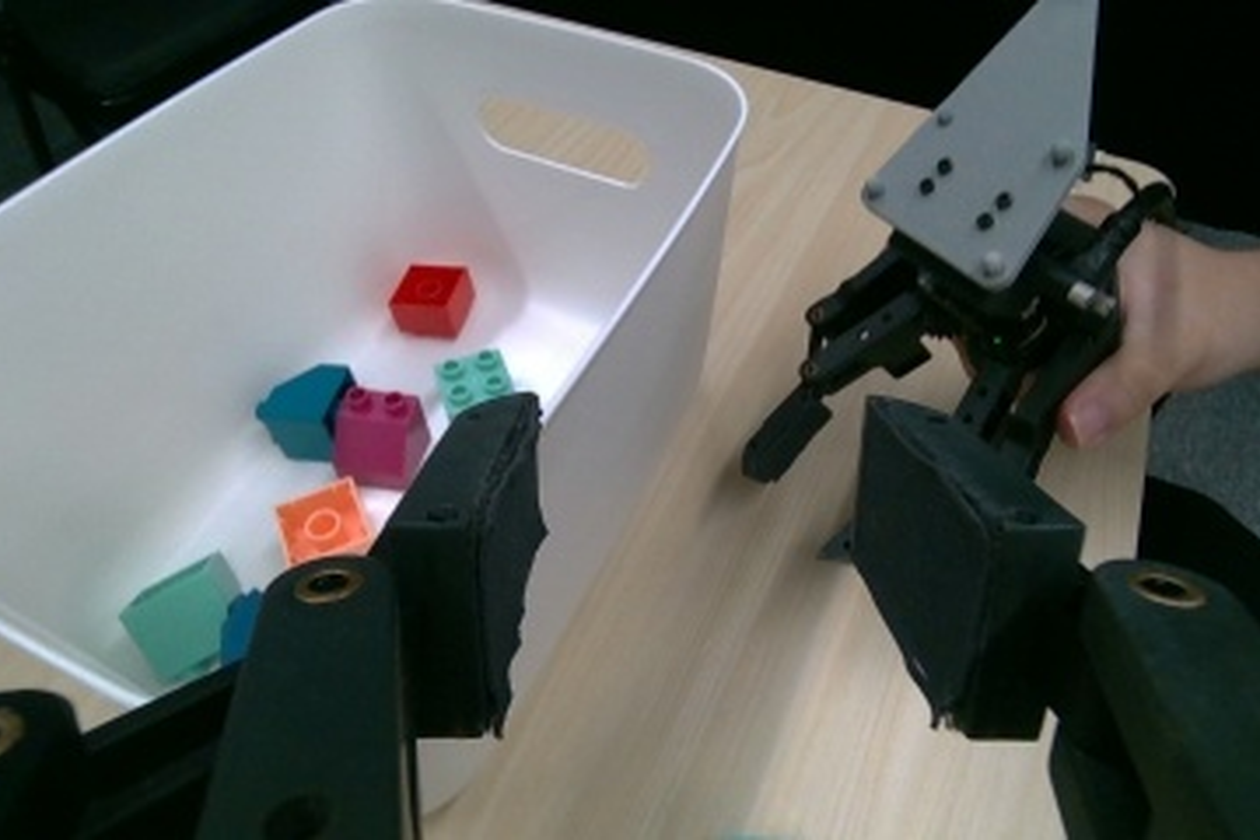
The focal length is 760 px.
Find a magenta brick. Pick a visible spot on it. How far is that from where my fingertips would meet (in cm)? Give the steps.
Where the fingertips would meet: pixel (701, 470), depth ≈ 11.4 cm
Magenta brick: pixel (383, 432), depth ≈ 31.6 cm
Ahead = object depth - fingertip depth = 31.6 - 11.4 = 20.2 cm
Right of the fingertips ≈ -11.5 cm
Down from the fingertips ≈ -0.2 cm
Total distance = √(ahead² + right² + down²) = √(20.2² + (-11.5)² + (-0.2)²) = 23.2 cm
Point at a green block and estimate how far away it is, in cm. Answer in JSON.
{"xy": [176, 614], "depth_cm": 26.7}
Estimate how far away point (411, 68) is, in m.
0.326
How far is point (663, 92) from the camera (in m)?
0.287
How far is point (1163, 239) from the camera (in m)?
0.260
